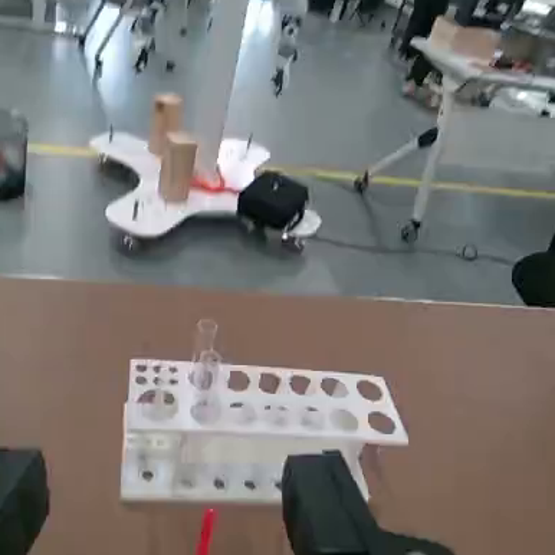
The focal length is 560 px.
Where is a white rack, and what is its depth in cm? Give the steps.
Position in the image: (273, 411)
Edges: (126, 429), (407, 442)
Size in pixels = √((407 − 126)² + (442 − 429)²) = 281 px
Real size ≈ 21.9 cm
Depth = focal length × real size / size in pixels = 560 × 21.9 / 281 = 43.6 cm
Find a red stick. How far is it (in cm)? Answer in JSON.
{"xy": [203, 545], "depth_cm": 33.2}
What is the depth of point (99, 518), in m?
0.443
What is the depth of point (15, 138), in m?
2.082
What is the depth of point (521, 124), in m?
2.355
